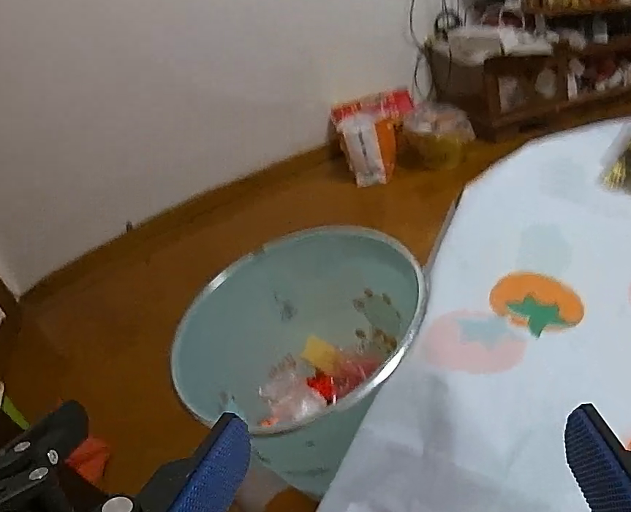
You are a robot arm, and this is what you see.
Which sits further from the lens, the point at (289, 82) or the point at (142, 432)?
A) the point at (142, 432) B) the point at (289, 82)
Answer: B
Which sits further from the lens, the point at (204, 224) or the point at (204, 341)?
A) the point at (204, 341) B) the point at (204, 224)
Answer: B
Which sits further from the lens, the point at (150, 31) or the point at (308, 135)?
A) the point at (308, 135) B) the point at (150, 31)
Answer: A
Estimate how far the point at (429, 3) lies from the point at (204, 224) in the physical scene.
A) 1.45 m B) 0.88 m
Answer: A
